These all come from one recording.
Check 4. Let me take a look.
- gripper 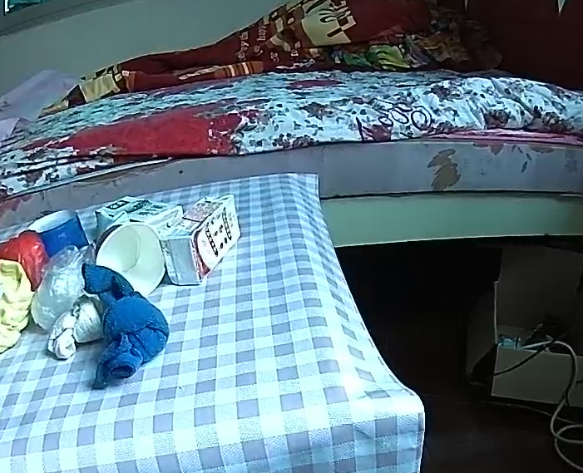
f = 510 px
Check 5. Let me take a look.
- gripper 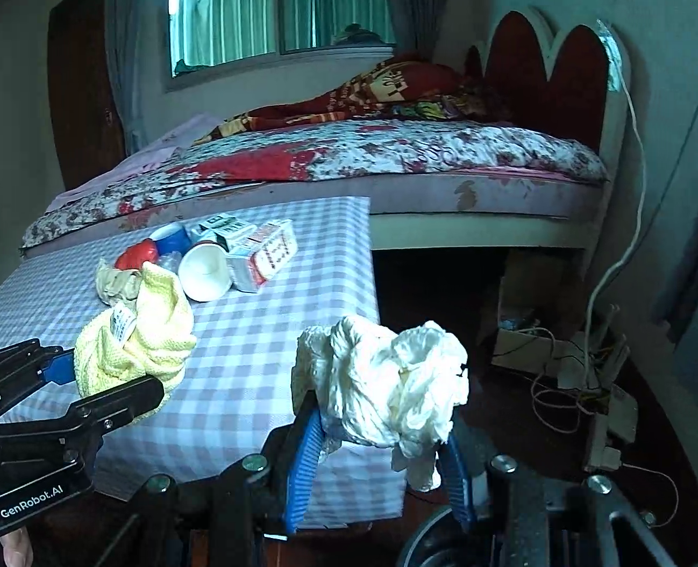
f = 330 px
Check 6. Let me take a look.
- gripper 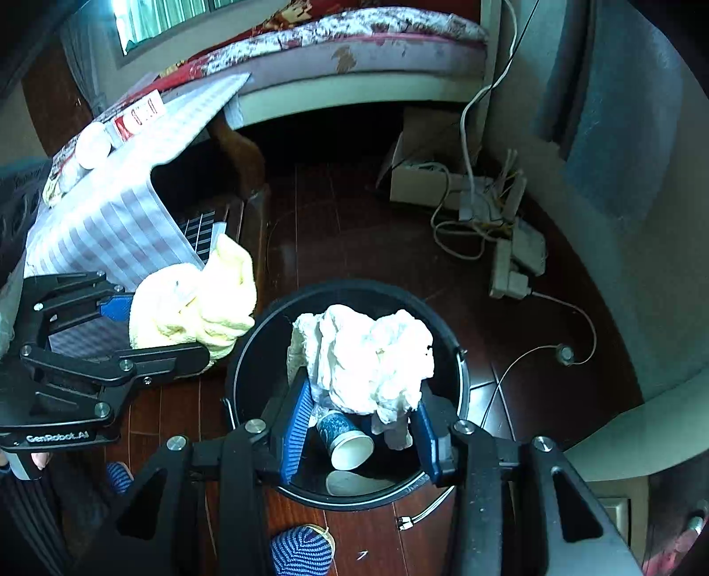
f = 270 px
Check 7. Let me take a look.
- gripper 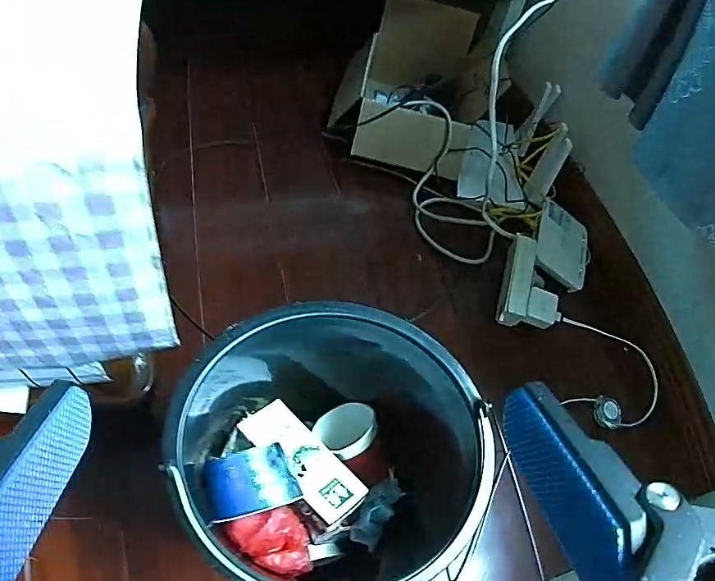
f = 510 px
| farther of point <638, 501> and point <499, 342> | point <499, 342> |
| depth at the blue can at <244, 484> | 0.37 m |
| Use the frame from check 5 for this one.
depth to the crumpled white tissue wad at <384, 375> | 0.09 m |
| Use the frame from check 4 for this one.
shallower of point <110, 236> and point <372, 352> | point <372, 352> |
